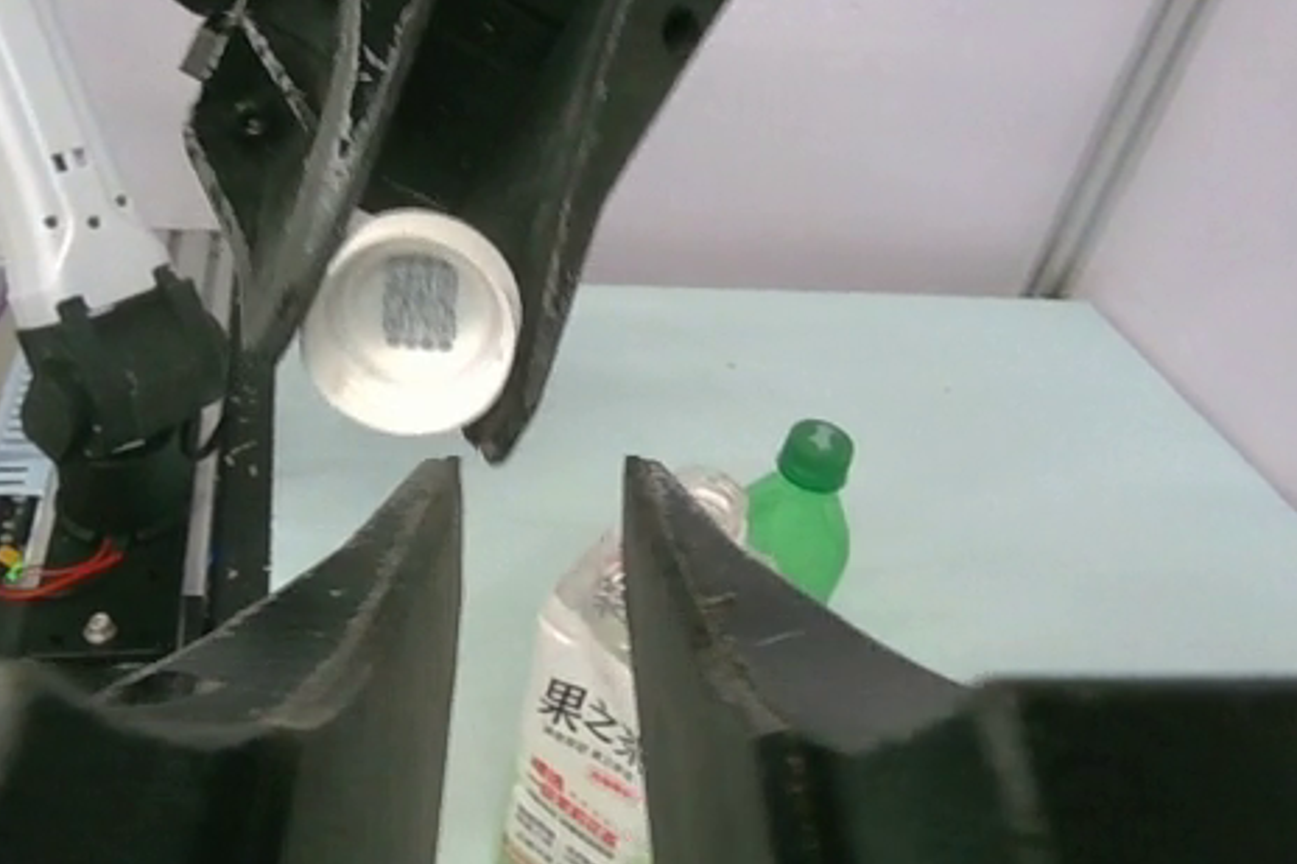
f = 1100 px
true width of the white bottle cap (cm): 2.8
